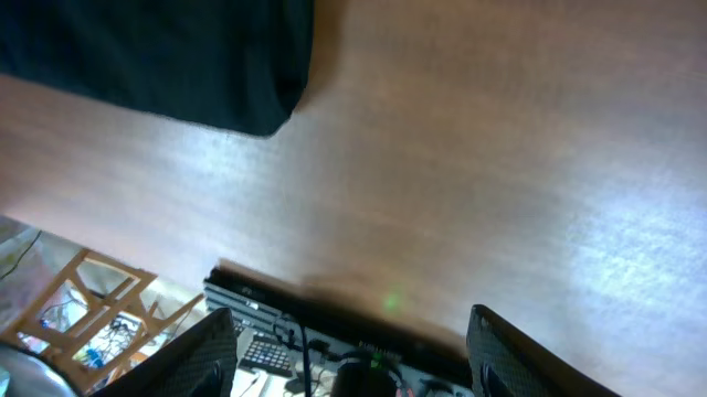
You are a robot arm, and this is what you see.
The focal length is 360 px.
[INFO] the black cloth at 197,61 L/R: Left
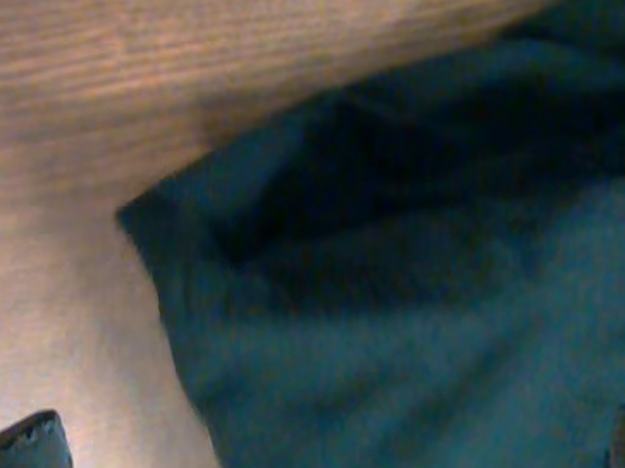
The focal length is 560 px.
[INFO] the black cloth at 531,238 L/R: Right
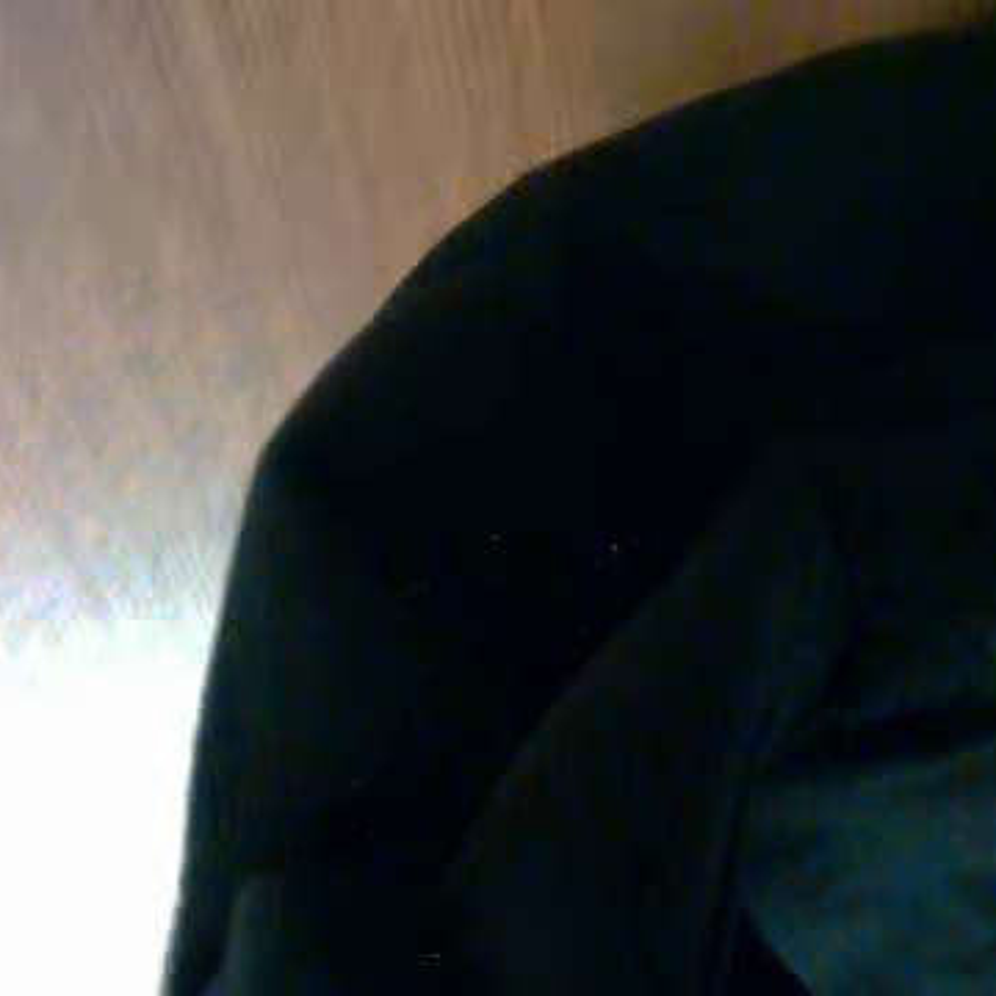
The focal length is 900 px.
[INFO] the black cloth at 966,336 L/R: Right
